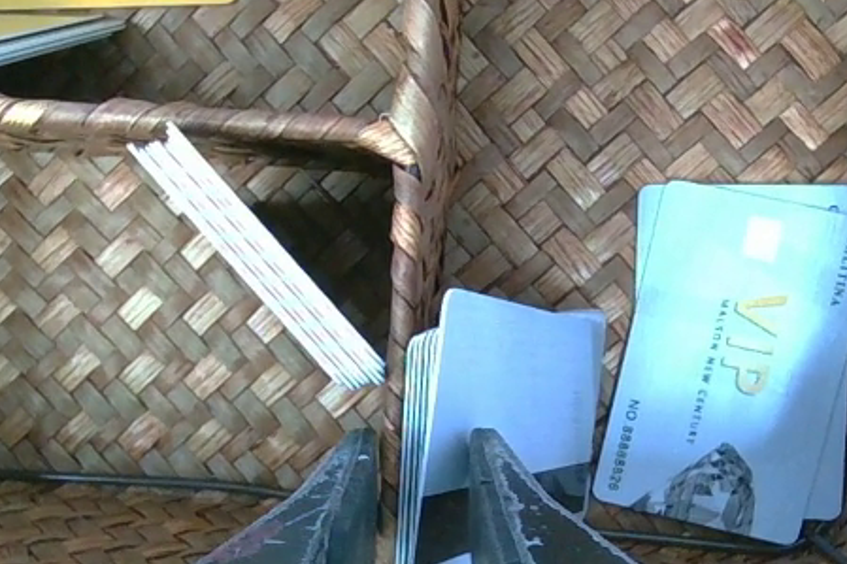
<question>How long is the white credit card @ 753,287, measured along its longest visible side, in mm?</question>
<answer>84</answer>
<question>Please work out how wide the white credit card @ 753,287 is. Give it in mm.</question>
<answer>53</answer>
